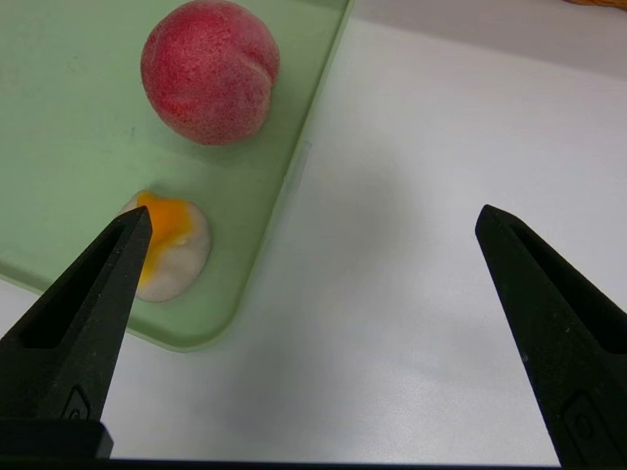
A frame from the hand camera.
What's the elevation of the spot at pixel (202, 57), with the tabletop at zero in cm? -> approx. 7.3 cm
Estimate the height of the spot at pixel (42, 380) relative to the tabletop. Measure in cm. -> approx. 18.1 cm
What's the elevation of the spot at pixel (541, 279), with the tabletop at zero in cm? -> approx. 15.6 cm
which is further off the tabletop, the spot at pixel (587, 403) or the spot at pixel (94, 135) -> the spot at pixel (587, 403)
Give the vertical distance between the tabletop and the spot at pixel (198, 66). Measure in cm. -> approx. 7.2 cm
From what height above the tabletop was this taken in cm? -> approx. 24.6 cm
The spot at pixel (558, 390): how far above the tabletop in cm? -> approx. 15.9 cm
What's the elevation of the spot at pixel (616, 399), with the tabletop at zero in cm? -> approx. 17.5 cm
